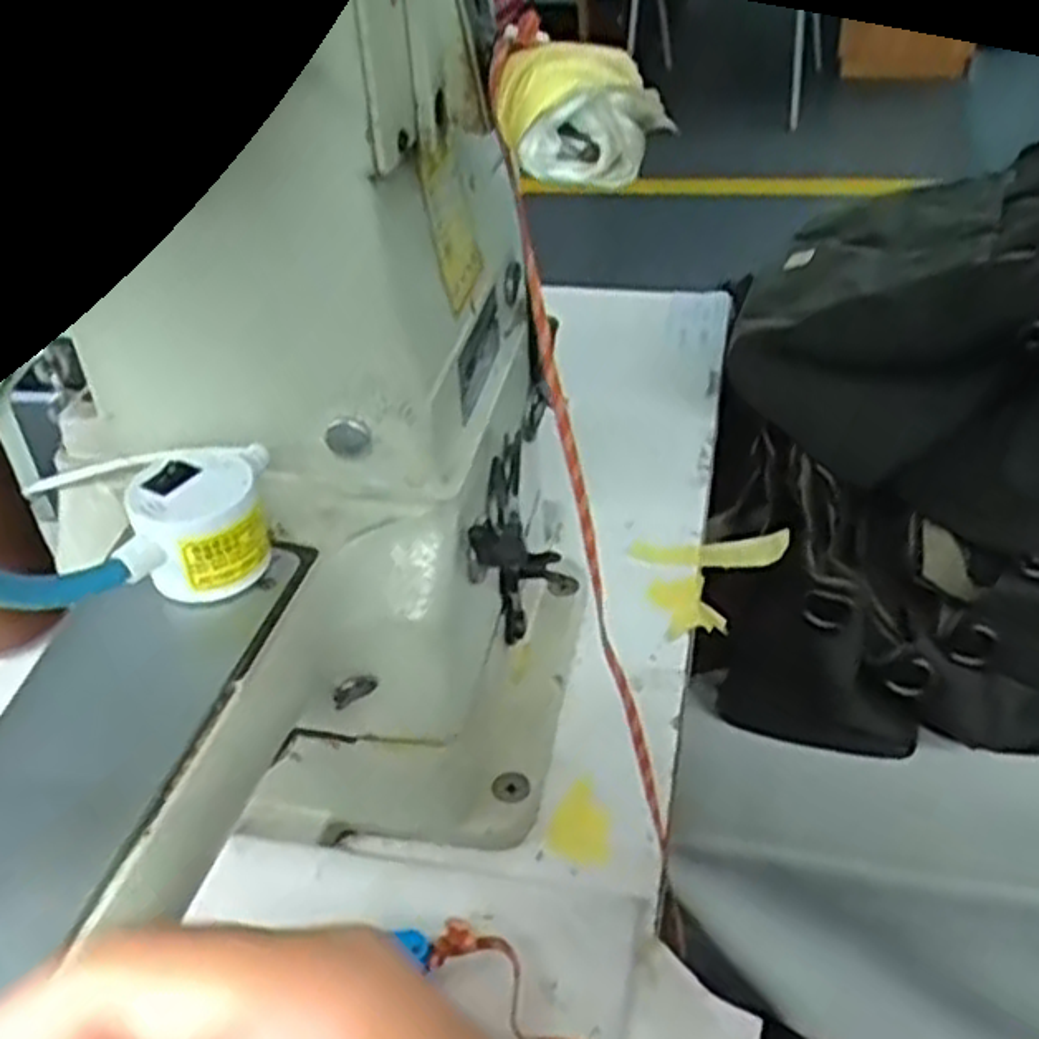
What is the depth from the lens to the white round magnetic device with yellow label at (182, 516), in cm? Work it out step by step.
Opposite edges: (112, 556), (271, 556)
Actual size across the line of sight ≈ 4.6 cm
Size in pixels = 271 − 112 = 159 px
Focal length ≈ 1060 px
Distance = focal length × actual size ÷ size in pixels = 1060 × 4.6 ÷ 159 = 30.7 cm
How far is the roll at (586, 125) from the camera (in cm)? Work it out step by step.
Opposite edges: (498, 123), (675, 124)
Actual size across the line of sight ≈ 4.5 cm
Size in pixels = √((675 − 498)² + (124 − 123)²) = 177 px
Distance = focal length × actual size ÷ size in pixels = 1060 × 4.5 ÷ 177 = 26.9 cm
